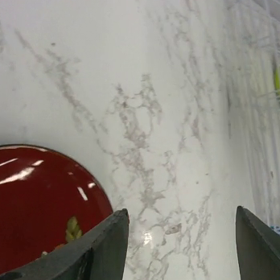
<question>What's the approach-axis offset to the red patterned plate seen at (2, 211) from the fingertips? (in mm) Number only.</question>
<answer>54</answer>
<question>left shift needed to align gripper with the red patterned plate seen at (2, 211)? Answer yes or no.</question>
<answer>yes</answer>
